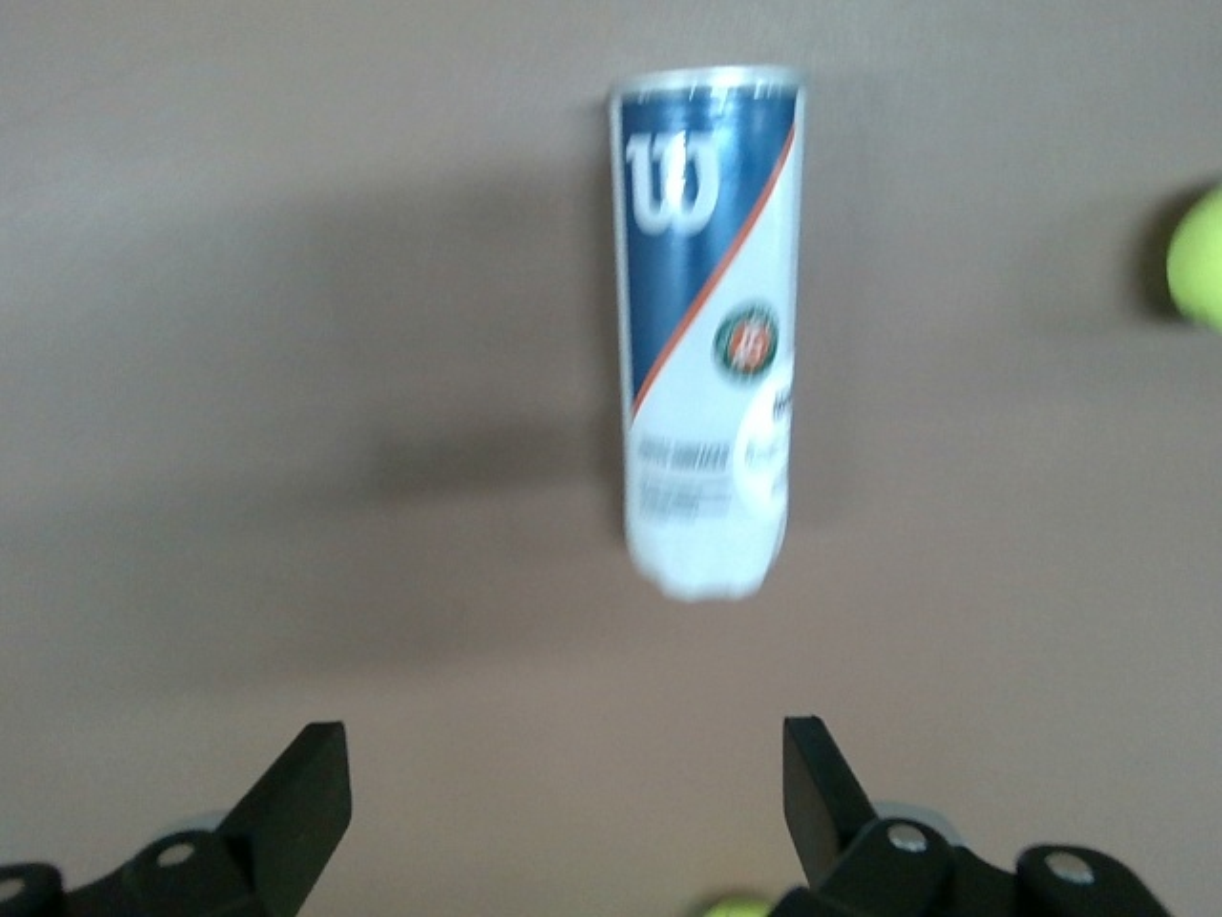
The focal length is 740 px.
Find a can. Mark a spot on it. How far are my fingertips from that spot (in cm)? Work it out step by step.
Where the fingertips would meet: at (566, 730), depth ≈ 16.4 cm
Can: at (707, 142), depth ≈ 25.5 cm
Ahead = object depth - fingertip depth = 25.5 - 16.4 = 9.1 cm
Right of the fingertips ≈ 4.3 cm
Down from the fingertips ≈ -17.0 cm
Distance = √(ahead² + right² + down²) = √(9.1² + 4.3² + (-17.0)²) = 19.8 cm
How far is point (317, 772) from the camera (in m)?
0.133
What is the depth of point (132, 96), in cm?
31.4
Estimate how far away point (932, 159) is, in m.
0.317
